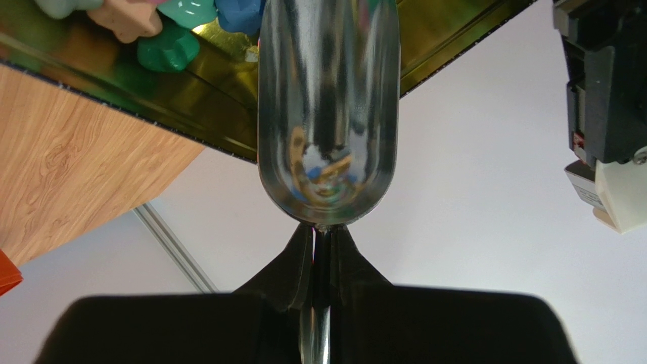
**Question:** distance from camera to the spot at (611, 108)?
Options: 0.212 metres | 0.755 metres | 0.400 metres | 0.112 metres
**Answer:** 0.112 metres

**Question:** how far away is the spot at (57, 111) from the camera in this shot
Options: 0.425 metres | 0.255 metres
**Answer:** 0.255 metres

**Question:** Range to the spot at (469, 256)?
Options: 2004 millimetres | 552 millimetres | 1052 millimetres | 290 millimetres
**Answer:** 552 millimetres

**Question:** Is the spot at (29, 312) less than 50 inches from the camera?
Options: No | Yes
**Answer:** Yes

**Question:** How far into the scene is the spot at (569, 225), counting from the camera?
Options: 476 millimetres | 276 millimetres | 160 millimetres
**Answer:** 476 millimetres

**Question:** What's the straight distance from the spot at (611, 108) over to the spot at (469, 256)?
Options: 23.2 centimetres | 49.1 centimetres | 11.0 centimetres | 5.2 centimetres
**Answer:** 49.1 centimetres

